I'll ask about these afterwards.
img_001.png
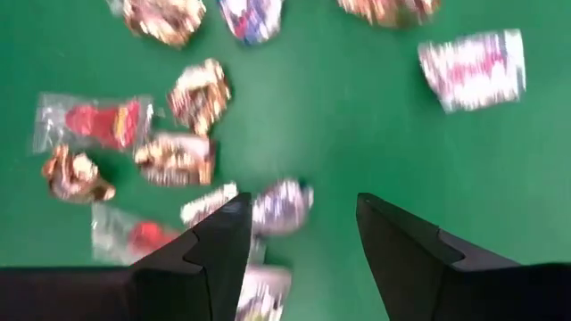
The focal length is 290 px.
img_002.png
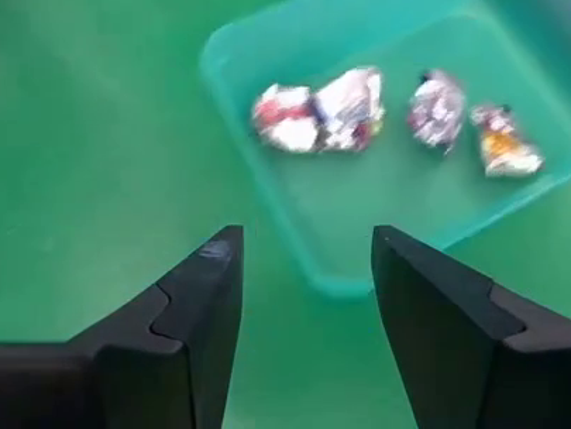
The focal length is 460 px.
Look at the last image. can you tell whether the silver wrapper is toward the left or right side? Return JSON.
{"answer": "right"}
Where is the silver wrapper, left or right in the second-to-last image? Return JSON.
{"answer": "right"}
